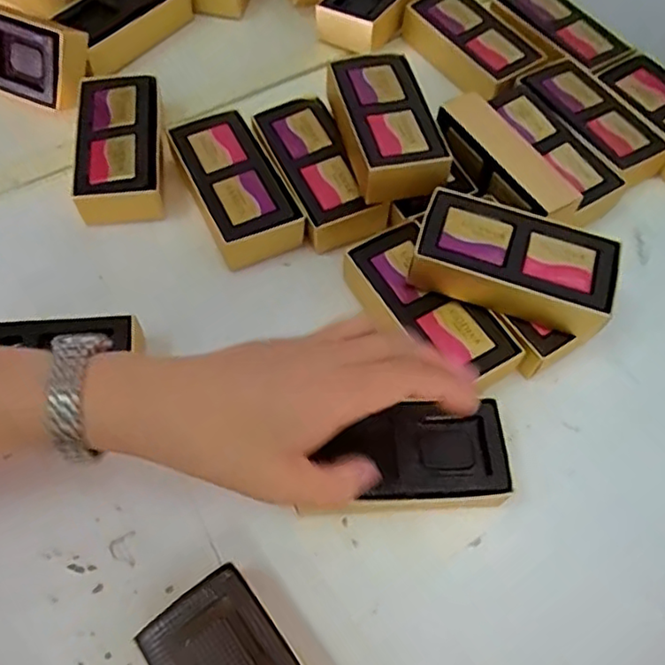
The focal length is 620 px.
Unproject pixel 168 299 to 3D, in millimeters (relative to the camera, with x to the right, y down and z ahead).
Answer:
(-108, -22, 410)

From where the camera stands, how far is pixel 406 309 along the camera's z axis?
0.376 metres

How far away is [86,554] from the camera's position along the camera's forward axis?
32.6cm

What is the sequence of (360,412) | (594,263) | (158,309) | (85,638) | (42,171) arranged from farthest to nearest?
(42,171) > (158,309) > (594,263) > (85,638) > (360,412)

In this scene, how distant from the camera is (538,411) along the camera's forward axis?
1.234 feet

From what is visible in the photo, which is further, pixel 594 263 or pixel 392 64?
pixel 392 64

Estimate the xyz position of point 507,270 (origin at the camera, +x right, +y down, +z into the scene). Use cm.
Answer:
(9.9, -3.5, 35.4)

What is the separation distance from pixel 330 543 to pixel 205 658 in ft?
0.282

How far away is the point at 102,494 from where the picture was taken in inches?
13.34

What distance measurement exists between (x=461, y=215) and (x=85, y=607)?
295 millimetres

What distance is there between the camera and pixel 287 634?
309 millimetres

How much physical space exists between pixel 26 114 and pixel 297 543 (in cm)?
38.4

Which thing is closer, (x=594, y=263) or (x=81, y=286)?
(x=594, y=263)

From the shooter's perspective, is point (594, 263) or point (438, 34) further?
point (438, 34)

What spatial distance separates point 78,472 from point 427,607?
202 mm

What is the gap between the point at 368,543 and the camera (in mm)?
337

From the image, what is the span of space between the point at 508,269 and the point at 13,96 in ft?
1.297

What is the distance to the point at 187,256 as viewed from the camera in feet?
1.358

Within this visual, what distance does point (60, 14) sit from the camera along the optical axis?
508 millimetres

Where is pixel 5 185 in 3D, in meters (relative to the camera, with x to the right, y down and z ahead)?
(-0.236, -0.106, 0.450)

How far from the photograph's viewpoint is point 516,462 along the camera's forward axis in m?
0.359

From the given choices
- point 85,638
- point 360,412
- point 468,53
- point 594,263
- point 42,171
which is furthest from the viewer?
point 468,53

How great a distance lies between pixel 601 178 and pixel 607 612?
27.9cm
